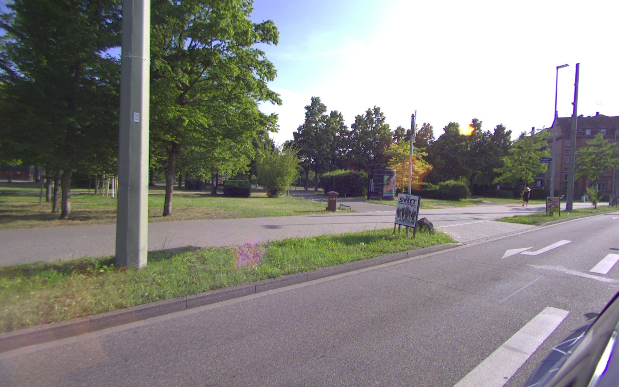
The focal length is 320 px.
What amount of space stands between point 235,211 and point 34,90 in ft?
24.3

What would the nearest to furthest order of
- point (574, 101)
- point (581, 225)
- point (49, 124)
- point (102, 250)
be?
point (102, 250), point (49, 124), point (581, 225), point (574, 101)

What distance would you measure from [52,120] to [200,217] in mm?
5001

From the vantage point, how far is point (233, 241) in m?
7.13

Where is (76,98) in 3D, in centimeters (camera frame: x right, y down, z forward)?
(-645, -248, 903)

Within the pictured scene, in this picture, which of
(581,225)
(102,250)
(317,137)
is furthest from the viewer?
(317,137)

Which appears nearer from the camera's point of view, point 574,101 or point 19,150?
point 19,150

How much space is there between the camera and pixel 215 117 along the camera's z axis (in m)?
12.2

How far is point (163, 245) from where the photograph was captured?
6429 mm

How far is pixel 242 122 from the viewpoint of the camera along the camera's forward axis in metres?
13.4

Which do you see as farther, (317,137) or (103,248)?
(317,137)

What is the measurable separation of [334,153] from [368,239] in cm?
4116

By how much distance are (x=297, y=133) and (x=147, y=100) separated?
43.6 meters

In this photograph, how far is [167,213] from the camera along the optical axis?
1118 centimetres

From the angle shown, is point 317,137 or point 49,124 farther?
point 317,137

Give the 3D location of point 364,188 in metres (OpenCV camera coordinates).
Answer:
(5.95, -0.11, 32.32)

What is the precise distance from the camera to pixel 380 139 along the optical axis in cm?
4875

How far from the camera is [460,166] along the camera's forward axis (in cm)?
5427

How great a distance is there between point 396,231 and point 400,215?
45cm

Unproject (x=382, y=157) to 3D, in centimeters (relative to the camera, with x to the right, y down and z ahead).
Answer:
(1188, -473, 4939)

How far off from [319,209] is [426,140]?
43453 mm

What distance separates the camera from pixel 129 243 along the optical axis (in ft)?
16.0

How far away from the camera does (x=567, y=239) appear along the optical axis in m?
10.1
